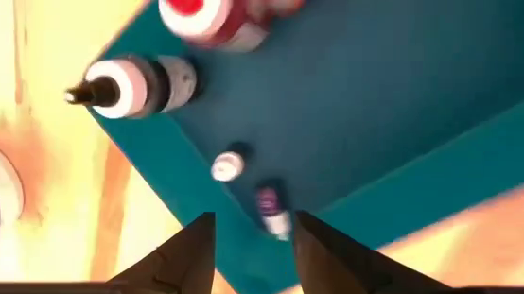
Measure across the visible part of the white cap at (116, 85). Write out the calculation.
Actual span ≈ 2.7 cm
Edge pixels: (110, 60), (125, 116)
Apparent span = √((125 - 110)² + (116 - 60)²) = 58 px
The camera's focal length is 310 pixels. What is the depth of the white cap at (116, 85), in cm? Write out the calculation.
Depth = focal length · actual span / apparent span = 310 · 2.7 / 58 = 14.4 cm
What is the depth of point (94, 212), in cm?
31.0
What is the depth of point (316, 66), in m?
0.21
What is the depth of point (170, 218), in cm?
28.4
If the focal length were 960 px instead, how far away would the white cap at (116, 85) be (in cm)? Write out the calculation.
Depth = focal length · actual span / apparent span = 960 · 2.7 / 58 = 44.7 cm
